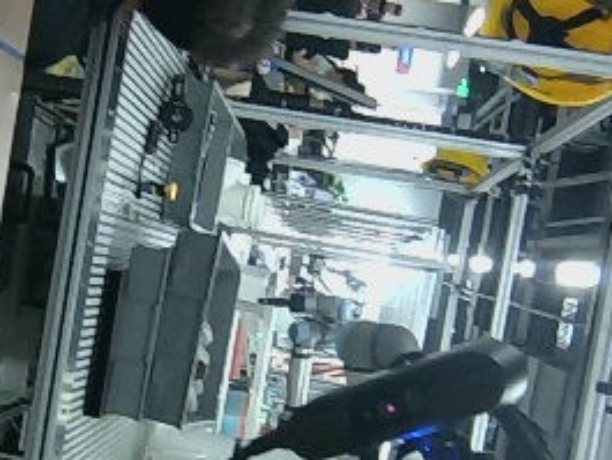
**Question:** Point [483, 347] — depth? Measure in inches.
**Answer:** 15.7 in.

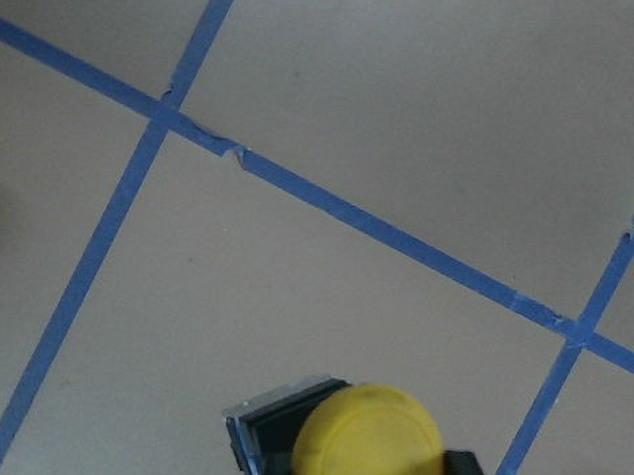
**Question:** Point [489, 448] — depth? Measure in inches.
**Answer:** 12.8 in.

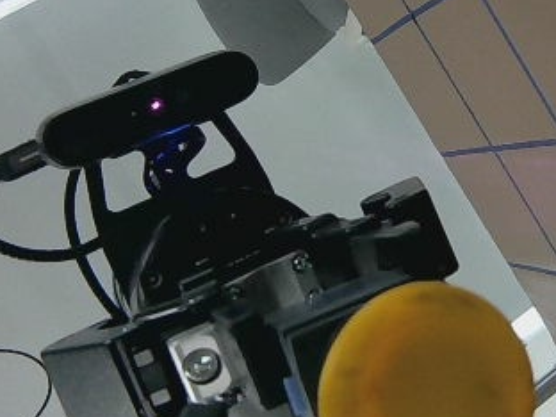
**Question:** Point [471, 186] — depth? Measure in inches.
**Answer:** 55.8 in.

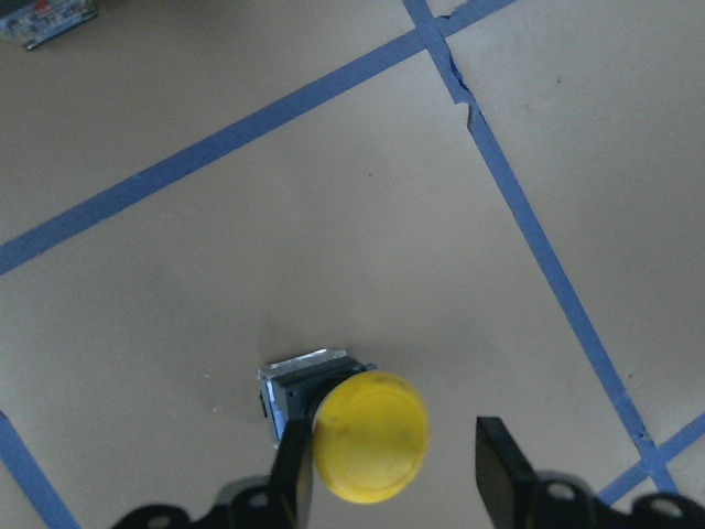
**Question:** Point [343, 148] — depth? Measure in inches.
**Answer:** 9.1 in.

